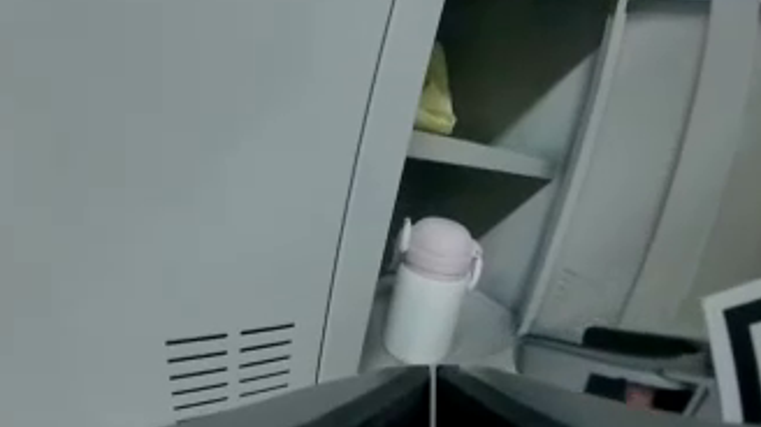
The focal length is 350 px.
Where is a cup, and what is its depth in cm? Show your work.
Position in the image: (428, 293)
Edge pixels: (393, 286), (462, 297)
Span in the image = √((462 − 393)² + (297 − 286)²) = 70 px
True span ≈ 6.1 cm
Depth = focal length × true span ÷ span in the image = 350 × 6.1 ÷ 70 = 30.5 cm
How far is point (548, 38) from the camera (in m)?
0.428
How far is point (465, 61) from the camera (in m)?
0.540
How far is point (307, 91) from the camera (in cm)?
14.0
